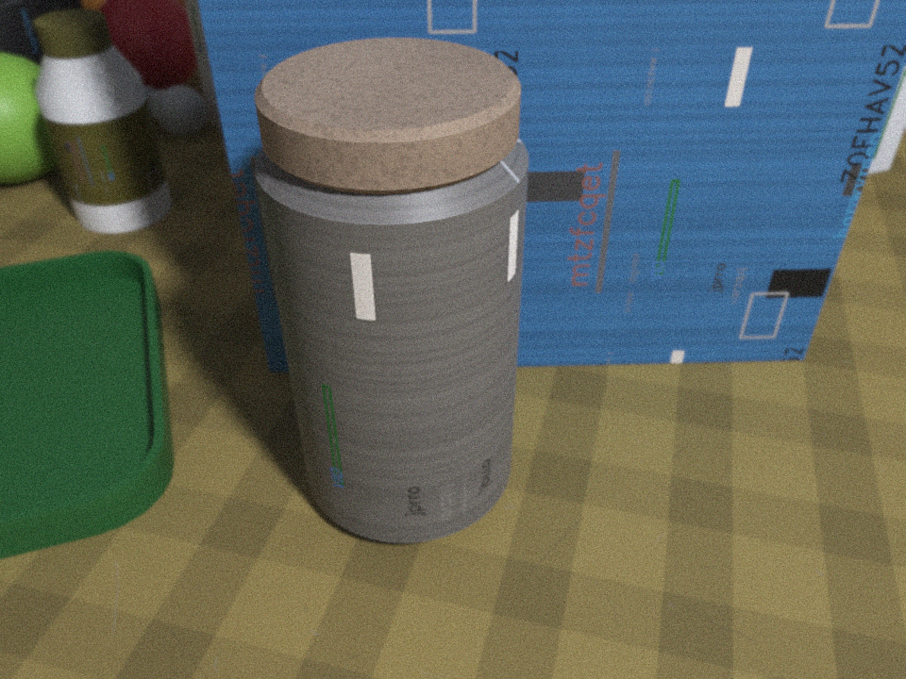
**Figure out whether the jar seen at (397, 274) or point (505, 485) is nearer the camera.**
The jar seen at (397, 274)

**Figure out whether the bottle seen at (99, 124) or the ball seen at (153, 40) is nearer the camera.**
The bottle

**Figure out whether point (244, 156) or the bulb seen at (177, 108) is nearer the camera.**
Point (244, 156)

